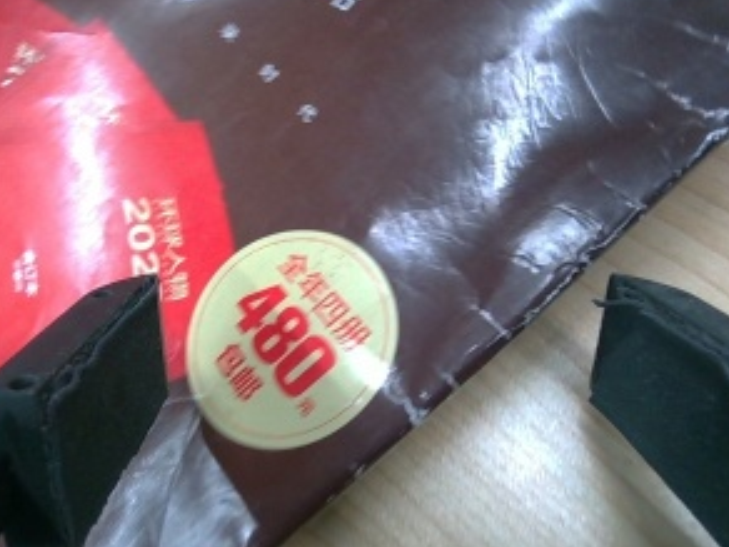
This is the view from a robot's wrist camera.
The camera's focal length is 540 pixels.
Estimate the camera's range to the spot at (587,460). ~107 millimetres
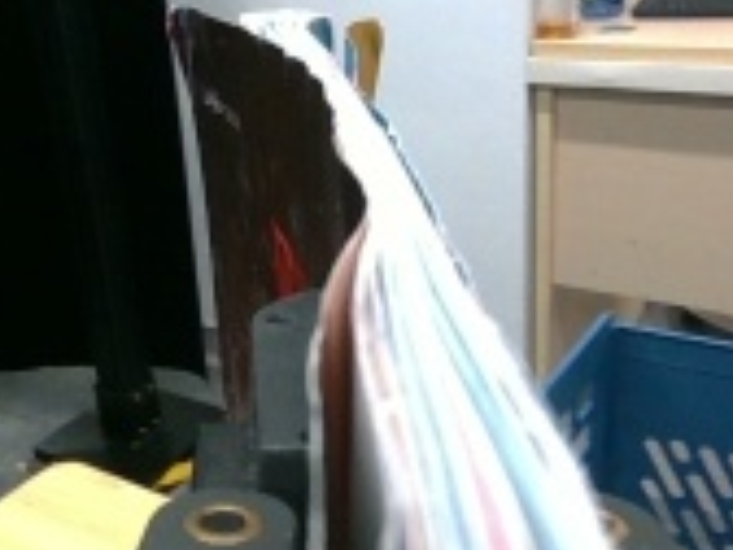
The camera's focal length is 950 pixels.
Estimate the camera's range to the spot at (23,373). ~2074 millimetres
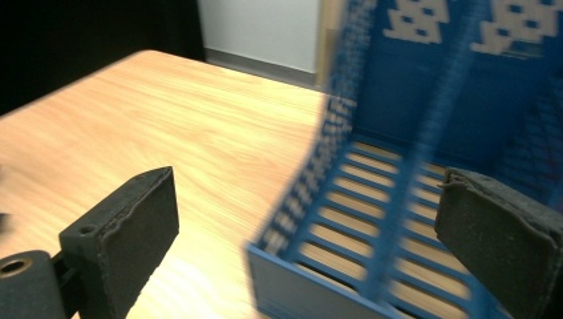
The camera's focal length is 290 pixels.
Estimate the camera's range to the spot at (112,63). ~1568 millimetres
